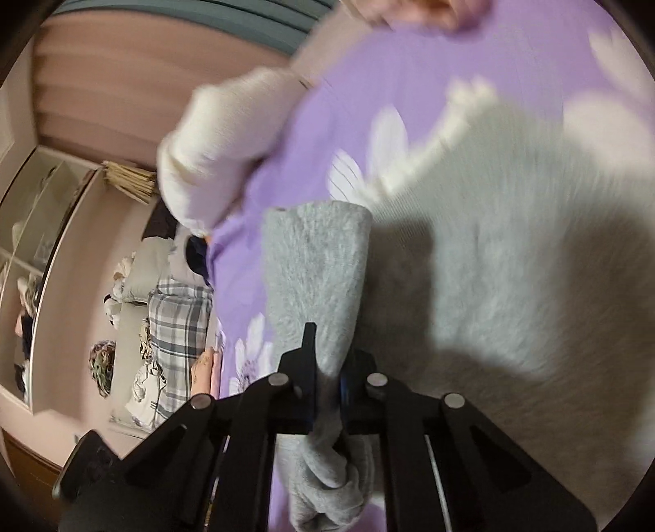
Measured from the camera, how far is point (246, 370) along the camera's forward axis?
41.5 centimetres

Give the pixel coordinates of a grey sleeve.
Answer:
(315,262)

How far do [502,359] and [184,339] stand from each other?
1011mm

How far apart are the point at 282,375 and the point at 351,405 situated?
2.7 centimetres

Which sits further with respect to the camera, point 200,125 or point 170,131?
point 170,131

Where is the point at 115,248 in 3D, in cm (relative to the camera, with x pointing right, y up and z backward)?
(-141.1, 12.8, -121.4)

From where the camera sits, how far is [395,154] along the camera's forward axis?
20.8cm

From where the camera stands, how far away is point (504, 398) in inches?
3.61

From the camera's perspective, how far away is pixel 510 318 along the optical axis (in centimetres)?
10.0

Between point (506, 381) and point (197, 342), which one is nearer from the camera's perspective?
point (506, 381)

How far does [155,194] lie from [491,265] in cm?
191.0

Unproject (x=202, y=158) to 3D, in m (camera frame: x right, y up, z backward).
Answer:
(-0.195, 0.170, -0.329)

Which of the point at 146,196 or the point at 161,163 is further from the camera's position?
the point at 146,196

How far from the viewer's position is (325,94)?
279mm

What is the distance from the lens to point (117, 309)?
1.081 metres

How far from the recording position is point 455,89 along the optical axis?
0.147 metres

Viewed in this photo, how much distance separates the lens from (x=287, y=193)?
1.237ft

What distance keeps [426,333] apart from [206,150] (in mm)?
359
